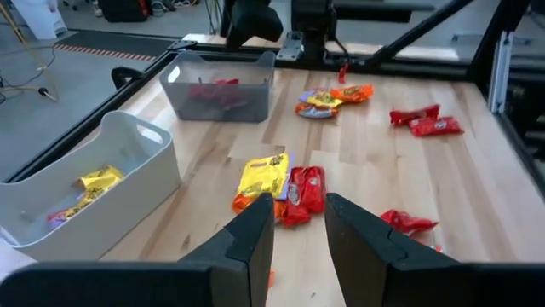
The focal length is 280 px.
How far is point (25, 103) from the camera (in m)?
2.270
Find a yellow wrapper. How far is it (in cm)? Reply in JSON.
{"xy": [266, 170], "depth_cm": 39.2}
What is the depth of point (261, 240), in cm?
7.0
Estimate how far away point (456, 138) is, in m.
0.462
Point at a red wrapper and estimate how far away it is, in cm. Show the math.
Pixel: (400, 116)
Edge pixels: (391, 118), (438, 112)
Span in the image = √((438 - 391)² + (118 - 112)²) = 47 px
True span ≈ 8.5 cm
Depth = focal length · true span / span in the image = 280 · 8.5 / 47 = 50.6 cm
